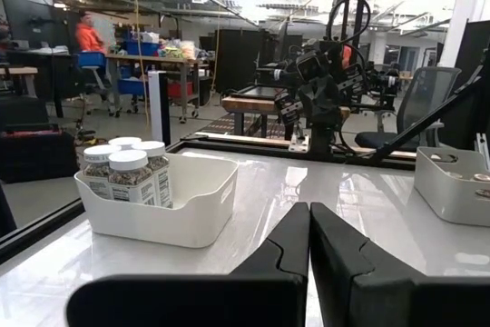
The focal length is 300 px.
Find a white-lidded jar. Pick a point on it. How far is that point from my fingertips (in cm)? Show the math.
Where the fingertips would meet: pixel (311, 217), depth ≈ 11.0 cm
White-lidded jar: pixel (97, 171), depth ≈ 37.7 cm
Forward = object depth − fingertip depth = 37.7 − 11.0 = 26.7 cm
Right of the fingertips ≈ -25.2 cm
Down from the fingertips ≈ -1.2 cm
Distance = √(forward² + right² + down²) = √(26.7² + (-25.2)² + (-1.2)²) = 36.7 cm
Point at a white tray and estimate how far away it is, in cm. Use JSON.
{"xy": [446, 191], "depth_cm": 49.5}
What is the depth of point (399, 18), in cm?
386.9
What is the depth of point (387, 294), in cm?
4.6
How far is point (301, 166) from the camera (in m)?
0.703
